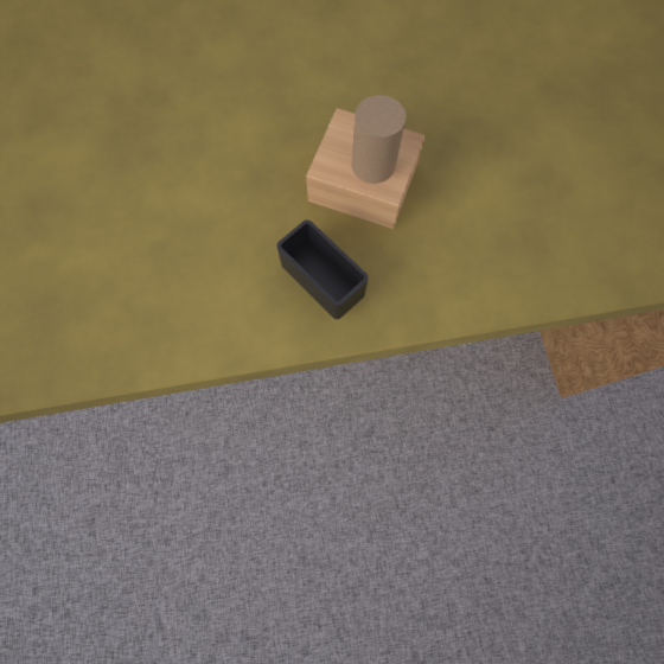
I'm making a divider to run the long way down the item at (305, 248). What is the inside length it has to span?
0.06 metres

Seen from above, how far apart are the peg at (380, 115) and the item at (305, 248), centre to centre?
0.09 metres

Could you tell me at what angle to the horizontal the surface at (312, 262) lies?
0°

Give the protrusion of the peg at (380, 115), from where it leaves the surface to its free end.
0.05 metres

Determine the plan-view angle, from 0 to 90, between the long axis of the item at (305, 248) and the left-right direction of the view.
46°

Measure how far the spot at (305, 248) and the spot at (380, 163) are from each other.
0.09 metres

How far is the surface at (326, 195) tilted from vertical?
0°

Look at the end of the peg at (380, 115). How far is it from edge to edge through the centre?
0.03 metres

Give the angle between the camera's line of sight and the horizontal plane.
73°

